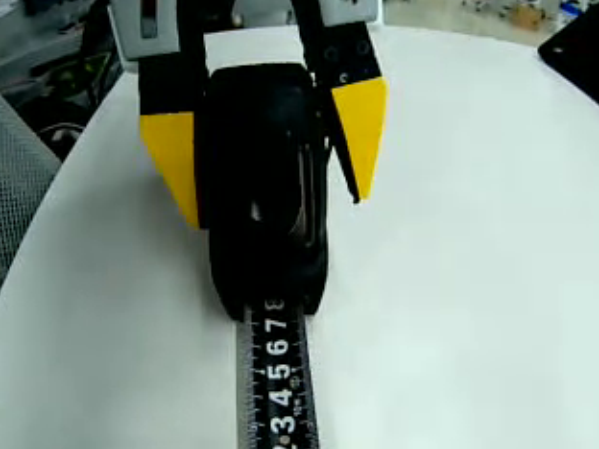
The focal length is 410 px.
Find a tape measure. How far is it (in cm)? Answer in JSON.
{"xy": [283, 436], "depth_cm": 12.5}
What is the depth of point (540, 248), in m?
0.18
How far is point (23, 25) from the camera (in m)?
0.89
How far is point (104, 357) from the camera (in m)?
0.16
